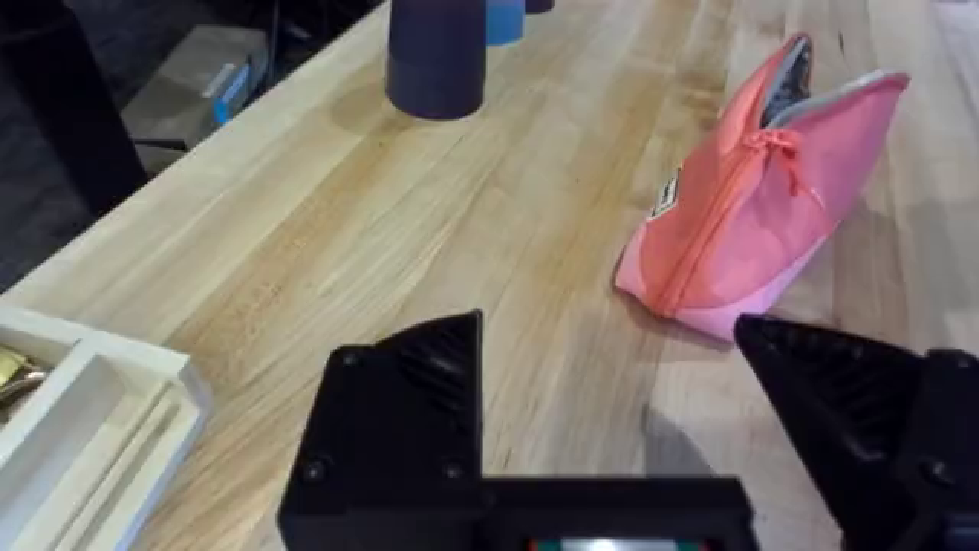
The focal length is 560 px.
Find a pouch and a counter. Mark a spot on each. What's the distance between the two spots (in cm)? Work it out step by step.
Pouch: at (765, 193), depth ≈ 26.6 cm
Counter: at (383, 260), depth ≈ 31.8 cm
Difference in the image plane ≈ 19.5 cm
Depth difference = 31.8 - 26.6 = 5.2 cm
Total distance = sqrt(difference in the image plane^2 + depth difference^2) = sqrt(19.5^2 + 5.2^2) = 20.2 cm
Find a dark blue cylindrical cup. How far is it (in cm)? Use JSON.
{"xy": [436, 54], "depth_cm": 37.7}
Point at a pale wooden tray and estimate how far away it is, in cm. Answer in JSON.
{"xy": [91, 406], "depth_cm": 22.1}
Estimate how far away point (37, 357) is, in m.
0.233
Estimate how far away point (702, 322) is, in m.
0.289
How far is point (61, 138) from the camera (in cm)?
115.2
